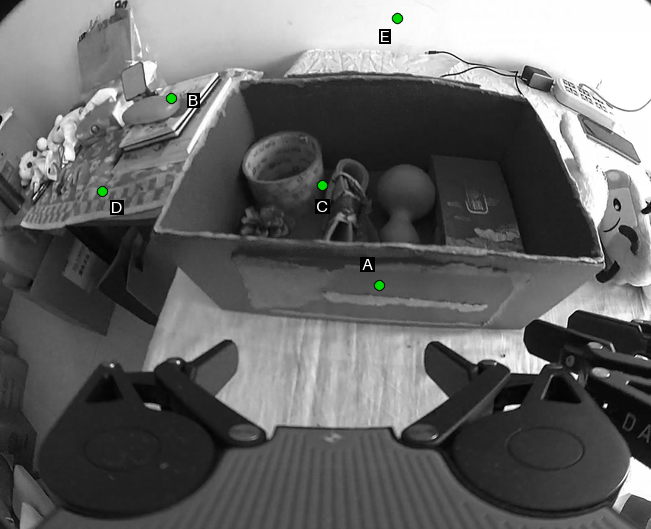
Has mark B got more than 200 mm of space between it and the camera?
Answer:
Yep
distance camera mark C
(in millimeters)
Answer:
310 mm
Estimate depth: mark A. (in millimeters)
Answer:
187 mm
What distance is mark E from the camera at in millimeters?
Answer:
462 mm
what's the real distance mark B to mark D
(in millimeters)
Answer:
209 mm
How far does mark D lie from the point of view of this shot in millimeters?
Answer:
407 mm
